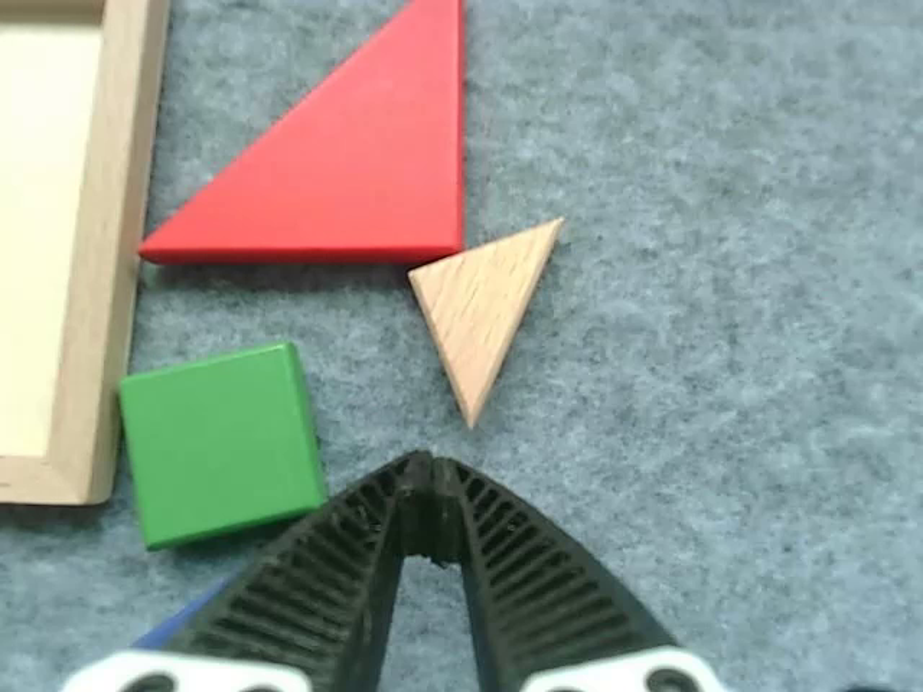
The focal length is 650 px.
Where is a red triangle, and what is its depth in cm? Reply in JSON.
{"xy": [354, 179], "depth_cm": 13.6}
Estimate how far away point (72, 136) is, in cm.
14.5
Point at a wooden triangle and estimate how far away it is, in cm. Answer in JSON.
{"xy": [476, 291], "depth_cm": 13.1}
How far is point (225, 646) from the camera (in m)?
0.08
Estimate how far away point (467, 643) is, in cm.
13.0
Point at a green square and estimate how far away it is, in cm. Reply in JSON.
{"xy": [219, 428], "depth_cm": 12.8}
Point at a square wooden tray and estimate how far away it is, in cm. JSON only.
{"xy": [81, 61], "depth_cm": 14.8}
